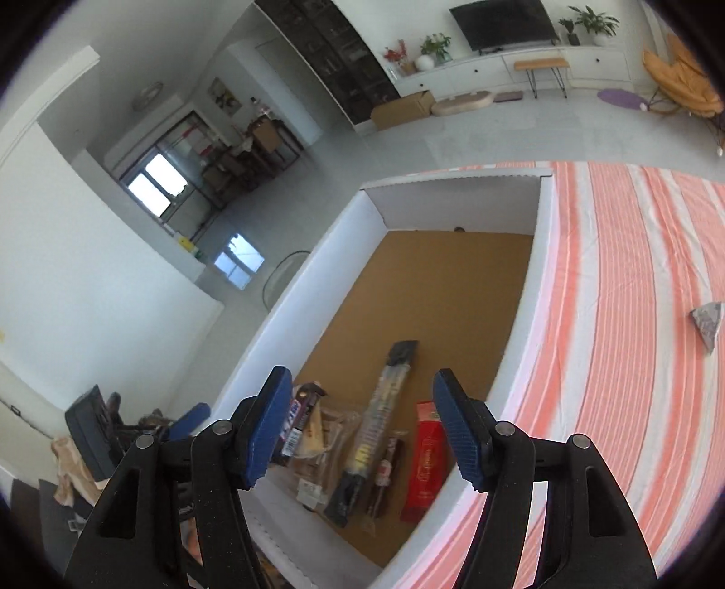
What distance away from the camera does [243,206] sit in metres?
3.728

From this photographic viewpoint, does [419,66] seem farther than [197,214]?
No

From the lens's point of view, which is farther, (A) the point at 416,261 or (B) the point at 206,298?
(B) the point at 206,298

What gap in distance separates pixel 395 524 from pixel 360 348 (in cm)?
22.5

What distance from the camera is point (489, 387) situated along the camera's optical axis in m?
0.250

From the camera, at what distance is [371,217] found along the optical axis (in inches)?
18.39

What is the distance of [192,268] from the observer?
283.5 cm

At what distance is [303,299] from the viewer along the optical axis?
408mm

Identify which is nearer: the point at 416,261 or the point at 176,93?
the point at 416,261

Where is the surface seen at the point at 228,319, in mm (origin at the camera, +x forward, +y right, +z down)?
(1933, -971, 148)

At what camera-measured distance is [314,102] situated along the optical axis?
12.036ft

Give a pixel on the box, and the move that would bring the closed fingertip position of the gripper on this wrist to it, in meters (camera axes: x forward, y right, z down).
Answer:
(317, 281), offset (0.292, -0.062, -0.064)

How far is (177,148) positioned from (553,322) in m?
5.764

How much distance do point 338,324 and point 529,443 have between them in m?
0.361

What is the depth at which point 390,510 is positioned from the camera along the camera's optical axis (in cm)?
21.8

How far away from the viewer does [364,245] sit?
47.1 cm

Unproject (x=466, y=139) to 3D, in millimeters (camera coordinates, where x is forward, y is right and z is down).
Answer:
(1610, 750, -1111)

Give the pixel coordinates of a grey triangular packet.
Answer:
(707, 320)

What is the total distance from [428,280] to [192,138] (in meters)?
5.702

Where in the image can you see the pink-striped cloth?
[635, 317]
